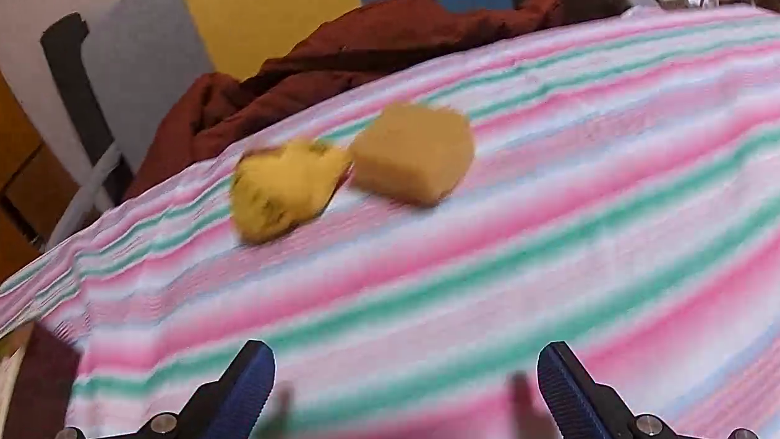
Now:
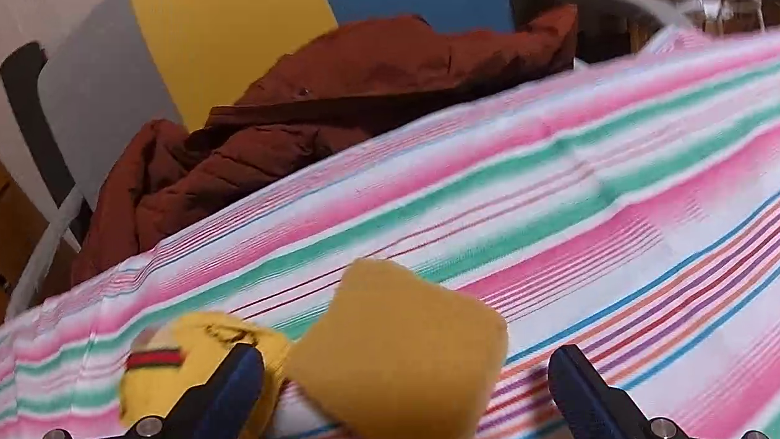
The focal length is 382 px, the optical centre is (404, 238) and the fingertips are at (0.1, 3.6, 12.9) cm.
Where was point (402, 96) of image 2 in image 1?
[420, 51]
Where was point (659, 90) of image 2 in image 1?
[601, 38]
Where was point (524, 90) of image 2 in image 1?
[503, 41]
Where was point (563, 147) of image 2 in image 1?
[523, 70]
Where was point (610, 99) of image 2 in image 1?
[562, 44]
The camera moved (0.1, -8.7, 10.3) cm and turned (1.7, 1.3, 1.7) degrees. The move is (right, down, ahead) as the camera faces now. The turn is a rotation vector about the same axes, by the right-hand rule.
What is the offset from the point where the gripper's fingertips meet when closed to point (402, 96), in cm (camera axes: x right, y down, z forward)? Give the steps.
Same point in image 1: (420, 51)
Lens distortion: too large to triangulate
Depth by eye ≈ 30.4 cm
Right of the camera ≈ -0.1 cm
Down from the camera ≈ -11.9 cm
From the fingertips = (right, down, depth) - fingertips = (-0.1, -11.9, 30.4) - (0.1, 3.6, 12.9) = (-0.2, -15.5, 17.5) cm
Between the fingers? no
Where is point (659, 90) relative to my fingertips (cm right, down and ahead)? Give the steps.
Same point in image 1: (601, 38)
Lens distortion: too large to triangulate
Depth by eye ≈ 20.6 cm
Right of the camera ≈ 17.6 cm
Down from the camera ≈ -10.3 cm
From the fingertips = (right, down, depth) - fingertips = (17.6, -10.3, 20.6) - (0.1, 3.6, 12.9) = (17.5, -13.9, 7.7) cm
Between the fingers? no
